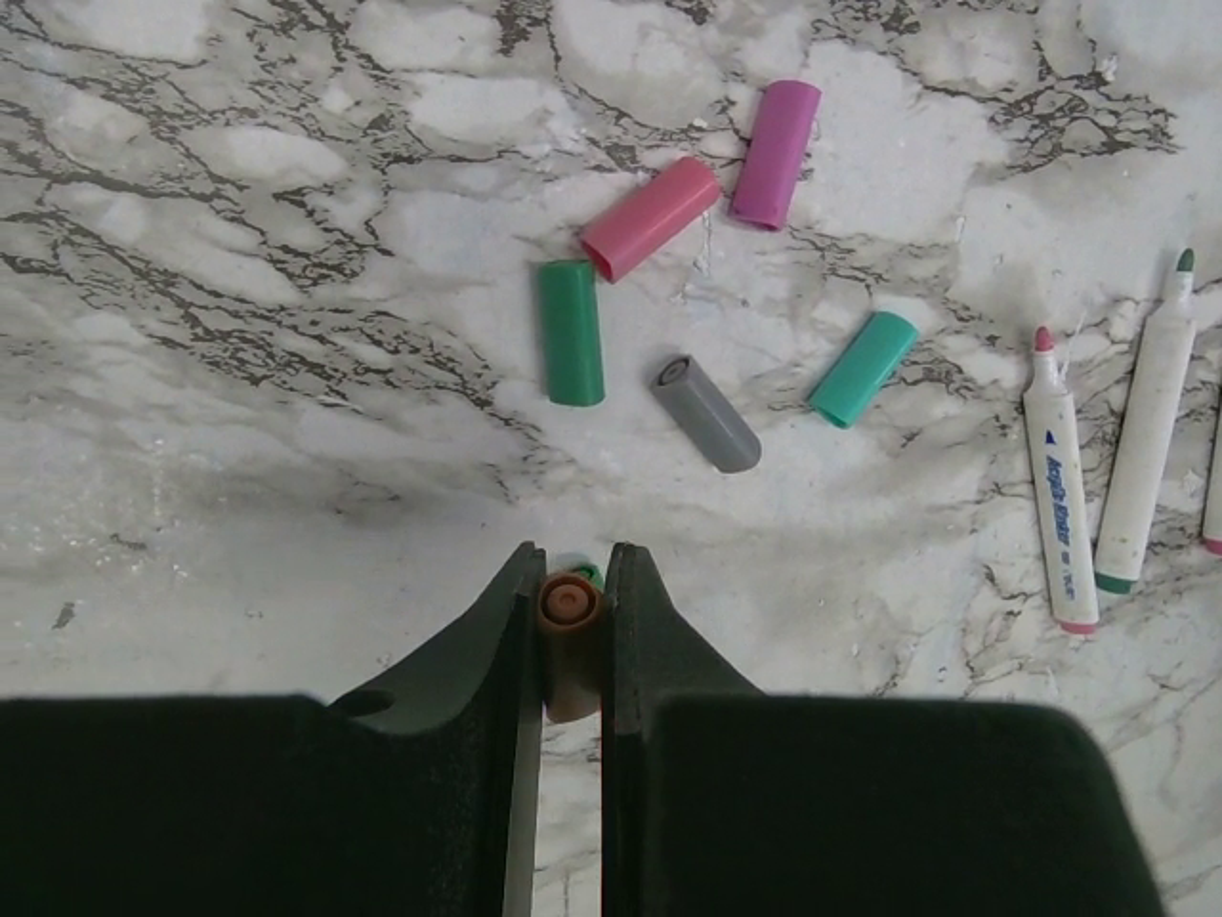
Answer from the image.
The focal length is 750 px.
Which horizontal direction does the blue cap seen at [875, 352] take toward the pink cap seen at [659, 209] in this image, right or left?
left
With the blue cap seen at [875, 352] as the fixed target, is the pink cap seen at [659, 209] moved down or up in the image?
down
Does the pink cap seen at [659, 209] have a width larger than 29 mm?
No.
